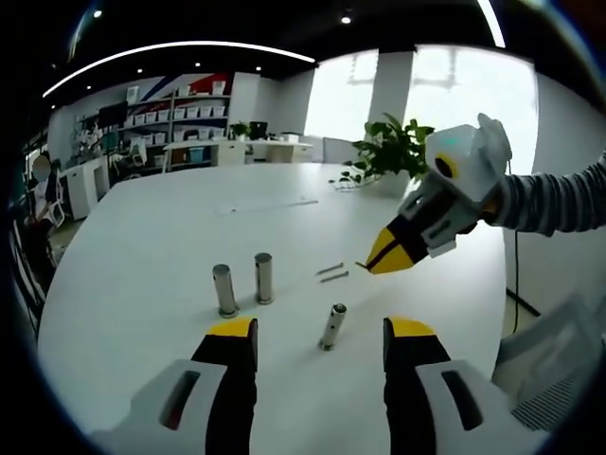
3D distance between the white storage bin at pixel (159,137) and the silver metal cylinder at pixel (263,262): 538.2 cm.
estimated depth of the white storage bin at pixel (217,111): 388.7 cm.
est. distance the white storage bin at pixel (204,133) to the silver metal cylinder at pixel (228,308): 527.2 cm.
